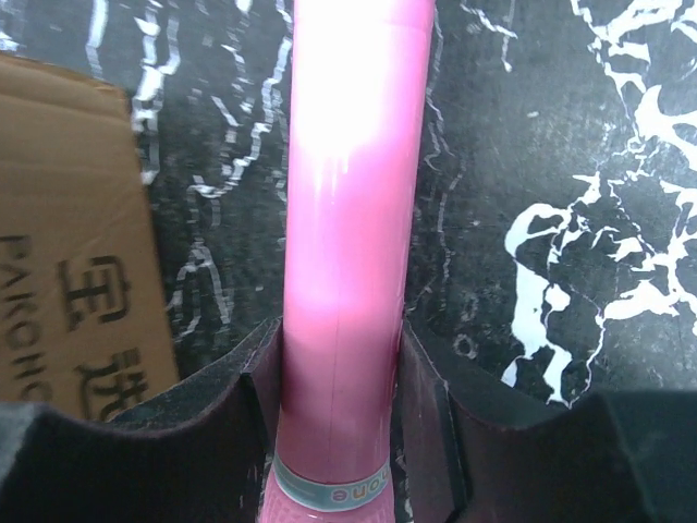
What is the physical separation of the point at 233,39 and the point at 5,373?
155mm

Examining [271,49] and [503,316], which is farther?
[271,49]

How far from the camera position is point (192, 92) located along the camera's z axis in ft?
0.70

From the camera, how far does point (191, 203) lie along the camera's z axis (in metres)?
0.22

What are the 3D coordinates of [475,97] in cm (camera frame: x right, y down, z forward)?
(4.3, -5.5, 15.8)

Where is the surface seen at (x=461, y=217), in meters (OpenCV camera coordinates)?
(0.039, -0.015, 0.165)

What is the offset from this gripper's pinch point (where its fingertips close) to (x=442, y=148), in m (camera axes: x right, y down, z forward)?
(0.041, -0.058, 0.016)

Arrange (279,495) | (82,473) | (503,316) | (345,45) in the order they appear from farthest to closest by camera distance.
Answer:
(503,316), (279,495), (345,45), (82,473)

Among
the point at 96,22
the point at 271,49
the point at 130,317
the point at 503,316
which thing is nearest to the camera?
the point at 503,316

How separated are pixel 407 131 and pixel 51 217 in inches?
5.92

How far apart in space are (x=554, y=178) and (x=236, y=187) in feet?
0.42

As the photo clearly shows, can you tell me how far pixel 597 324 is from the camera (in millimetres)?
149

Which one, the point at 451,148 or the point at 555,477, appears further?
the point at 451,148

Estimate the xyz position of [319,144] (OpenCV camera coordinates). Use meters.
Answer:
(-0.007, -0.027, 0.110)

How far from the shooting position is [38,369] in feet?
0.56

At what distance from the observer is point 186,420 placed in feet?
0.23

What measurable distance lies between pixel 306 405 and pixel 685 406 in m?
0.10

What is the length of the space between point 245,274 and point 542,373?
12.8 centimetres

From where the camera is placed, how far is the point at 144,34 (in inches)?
8.84

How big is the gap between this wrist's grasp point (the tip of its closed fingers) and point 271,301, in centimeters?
6.4

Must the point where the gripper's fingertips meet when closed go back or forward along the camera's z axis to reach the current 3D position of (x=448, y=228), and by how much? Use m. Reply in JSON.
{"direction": "forward", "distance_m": 0.019}

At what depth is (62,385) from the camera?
0.584 feet

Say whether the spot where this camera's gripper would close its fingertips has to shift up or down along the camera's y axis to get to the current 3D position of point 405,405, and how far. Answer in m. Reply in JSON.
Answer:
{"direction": "down", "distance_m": 0.018}

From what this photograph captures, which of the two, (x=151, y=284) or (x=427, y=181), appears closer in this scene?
(x=427, y=181)

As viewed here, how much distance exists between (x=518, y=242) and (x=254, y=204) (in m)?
0.11

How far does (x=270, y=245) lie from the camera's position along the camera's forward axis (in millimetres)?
204

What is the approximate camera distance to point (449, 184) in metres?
0.17
